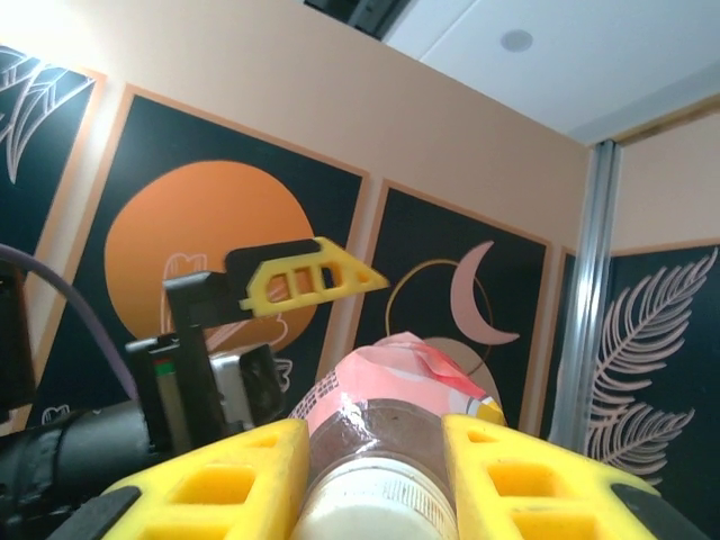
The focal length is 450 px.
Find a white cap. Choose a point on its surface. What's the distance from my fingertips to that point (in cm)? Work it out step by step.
Where the fingertips would meet: pixel (369, 438), depth ~ 9.3 cm
White cap: pixel (371, 497), depth ~ 6.9 cm
Forward = object depth - fingertip depth = 6.9 - 9.3 = -2.4 cm
Right of the fingertips ~ 0.0 cm
Down from the fingertips ~ 0.0 cm
Straight-line distance = sqrt(forward**2 + right**2 + down**2) = sqrt((-2.4)**2 + 0.0**2 + 0.0**2) = 2.4 cm
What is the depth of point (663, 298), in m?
0.658
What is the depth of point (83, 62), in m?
0.514
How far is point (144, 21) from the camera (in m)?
0.540
